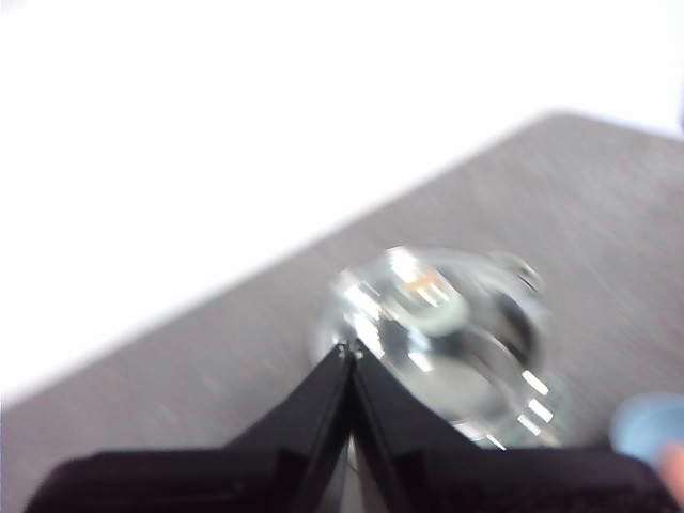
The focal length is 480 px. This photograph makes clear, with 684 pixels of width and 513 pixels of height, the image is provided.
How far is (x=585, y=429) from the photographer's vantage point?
0.518 metres

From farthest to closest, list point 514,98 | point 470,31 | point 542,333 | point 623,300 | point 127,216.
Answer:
point 514,98 → point 470,31 → point 127,216 → point 623,300 → point 542,333

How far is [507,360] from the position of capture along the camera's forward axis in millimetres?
549

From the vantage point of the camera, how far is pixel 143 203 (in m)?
0.739

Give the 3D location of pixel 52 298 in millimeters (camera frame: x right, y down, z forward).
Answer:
(-437, 61, 718)

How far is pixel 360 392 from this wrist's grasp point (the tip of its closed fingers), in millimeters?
33

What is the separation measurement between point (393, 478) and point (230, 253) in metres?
0.810

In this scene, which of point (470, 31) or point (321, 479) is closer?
point (321, 479)

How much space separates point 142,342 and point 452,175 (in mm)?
647

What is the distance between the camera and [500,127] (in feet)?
3.585

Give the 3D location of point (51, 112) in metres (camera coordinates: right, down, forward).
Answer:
(-0.383, -0.186, 0.626)

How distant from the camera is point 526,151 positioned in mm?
990

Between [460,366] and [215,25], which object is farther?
[215,25]

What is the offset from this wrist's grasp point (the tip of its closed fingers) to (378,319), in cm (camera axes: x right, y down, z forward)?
(3.3, 4.4, 42.1)

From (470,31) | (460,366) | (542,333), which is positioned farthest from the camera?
(470,31)

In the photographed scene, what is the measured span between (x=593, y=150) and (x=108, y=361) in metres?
0.946

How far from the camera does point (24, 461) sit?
0.637 meters

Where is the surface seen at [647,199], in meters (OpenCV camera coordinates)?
(0.488, -0.095, 0.801)

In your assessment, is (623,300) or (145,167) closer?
(623,300)

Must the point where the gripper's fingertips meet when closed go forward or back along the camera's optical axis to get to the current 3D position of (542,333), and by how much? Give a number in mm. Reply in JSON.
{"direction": "forward", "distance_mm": 338}

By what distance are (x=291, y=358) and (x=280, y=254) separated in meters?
0.247

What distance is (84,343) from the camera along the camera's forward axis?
0.771m

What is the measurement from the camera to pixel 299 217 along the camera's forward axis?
0.903 m

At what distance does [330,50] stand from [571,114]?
0.588 meters

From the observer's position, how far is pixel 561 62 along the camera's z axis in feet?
3.677

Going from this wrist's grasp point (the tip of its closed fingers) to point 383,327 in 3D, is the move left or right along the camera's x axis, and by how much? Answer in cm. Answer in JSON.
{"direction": "right", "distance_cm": 3.8}

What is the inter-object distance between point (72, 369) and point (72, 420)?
0.114m
